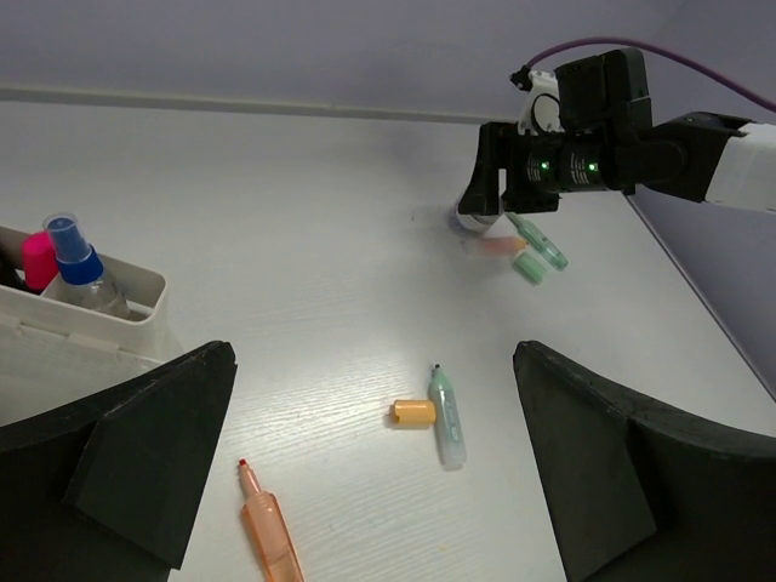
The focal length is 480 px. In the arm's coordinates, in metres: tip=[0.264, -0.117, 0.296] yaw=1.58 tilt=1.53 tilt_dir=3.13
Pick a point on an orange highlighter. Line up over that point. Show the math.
Orange highlighter: at (269, 532)
Going straight down, the gripper lands at: (263, 522)
Gap right in the picture ≈ 0.006 m
Gap up in the picture ≈ -0.007 m
Picture right, in the arm's axes = (cos(yaw), sin(yaw)) = (cos(1.58), sin(1.58)) = (-0.009, 1.000)
Picture up, in the arm's axes = (-sin(yaw), cos(yaw)) = (-1.000, -0.009)
Move = gap right × picture right + gap up × picture up = 0.006 × (-0.009, 1.000) + (-0.007) × (-1.000, -0.009) = (0.007, 0.006) m
Goal = tip + move = (0.264, -0.117) + (0.007, 0.006) = (0.271, -0.111) m
Length of the move = √(0.007² + 0.006²) = 0.009 m
Lined up to begin with (within 0.02 m)? 0.009 < 0.02, so yes
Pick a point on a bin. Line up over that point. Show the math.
Bin: at (85, 318)
Going straight down, the gripper lands at: (263, 522)
Gap right in the picture ≈ -0.130 m
Gap up in the picture ≈ 0.079 m
Picture right, in the arm's axes = (cos(yaw), sin(yaw)) = (cos(1.58), sin(1.58)) = (-0.009, 1.000)
Picture up, in the arm's axes = (-sin(yaw), cos(yaw)) = (-1.000, -0.009)
Move = gap right × picture right + gap up × picture up = -0.130 × (-0.009, 1.000) + 0.079 × (-1.000, -0.009) = (-0.078, -0.131) m
Goal = tip + move = (0.264, -0.117) + (-0.078, -0.131) = (0.186, -0.248) m
Length of the move = √((-0.078)² + (-0.131)²) = 0.152 m
Lined up to begin with (within 0.02 m)? 0.152 ≥ 0.02, so no
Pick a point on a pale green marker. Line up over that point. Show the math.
Pale green marker: at (449, 418)
Going straight down, the gripper lands at: (263, 522)
Gap right in the picture ≈ 0.164 m
Gap up in the picture ≈ 0.103 m
Picture right, in the arm's axes = (cos(yaw), sin(yaw)) = (cos(1.58), sin(1.58)) = (-0.009, 1.000)
Picture up, in the arm's axes = (-sin(yaw), cos(yaw)) = (-1.000, -0.009)
Move = gap right × picture right + gap up × picture up = 0.164 × (-0.009, 1.000) + 0.103 × (-1.000, -0.009) = (-0.104, 0.163) m
Goal = tip + move = (0.264, -0.117) + (-0.104, 0.163) = (0.160, 0.046) m
Length of the move = √((-0.104)² + 0.163²) = 0.193 m
Lined up to begin with (within 0.02 m)? 0.193 ≥ 0.02, so no
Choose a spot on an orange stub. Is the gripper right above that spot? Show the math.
Orange stub: at (414, 414)
Going straight down, the gripper lands at: (263, 522)
Gap right in the picture ≈ 0.126 m
Gap up in the picture ≈ 0.103 m
Picture right, in the arm's axes = (cos(yaw), sin(yaw)) = (cos(1.58), sin(1.58)) = (-0.009, 1.000)
Picture up, in the arm's axes = (-sin(yaw), cos(yaw)) = (-1.000, -0.009)
Move = gap right × picture right + gap up × picture up = 0.126 × (-0.009, 1.000) + 0.103 × (-1.000, -0.009) = (-0.104, 0.125) m
Goal = tip + move = (0.264, -0.117) + (-0.104, 0.125) = (0.160, 0.008) m
Length of the move = √((-0.104)² + 0.125²) = 0.163 m
Lined up (within 0.02 m)? 0.163 ≥ 0.02, so no
